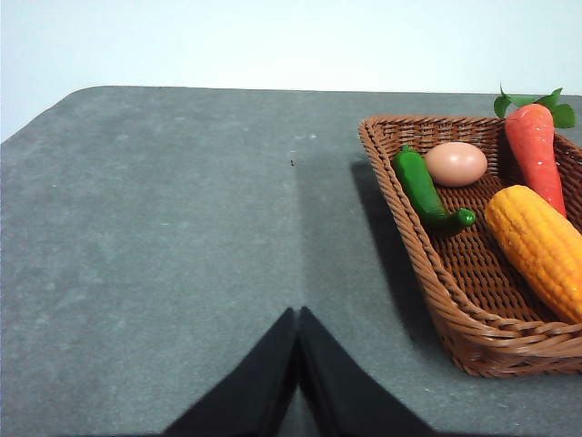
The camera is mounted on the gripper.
I need the width of the peach-brown egg. Use centimeters.
5.9
Tell me how far into the scene the brown wicker basket sits, measured from the camera. Use centimeters.
24.9
What's the length of the vector from the green pepper at pixel (423,187) to the corn at pixel (538,247) (centimeters)?
11.1
